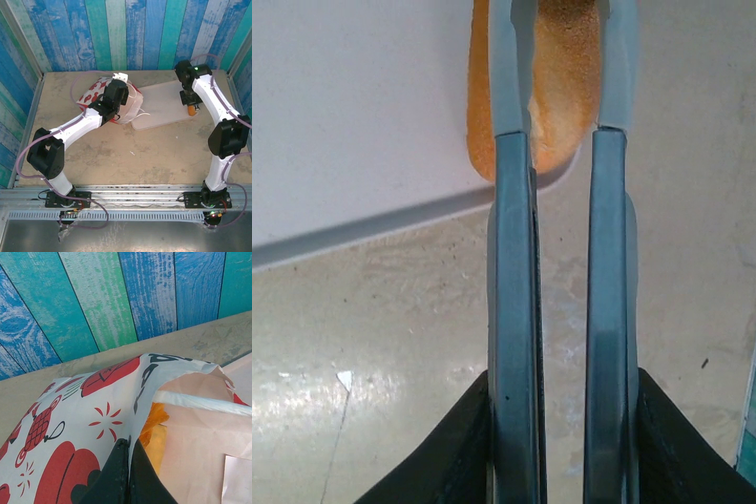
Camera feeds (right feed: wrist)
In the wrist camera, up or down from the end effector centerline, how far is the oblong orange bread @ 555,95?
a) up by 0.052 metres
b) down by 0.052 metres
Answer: a
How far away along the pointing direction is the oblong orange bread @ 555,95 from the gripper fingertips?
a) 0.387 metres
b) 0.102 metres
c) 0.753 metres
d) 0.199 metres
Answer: b
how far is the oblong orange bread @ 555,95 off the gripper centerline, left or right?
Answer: left by 0.004 metres
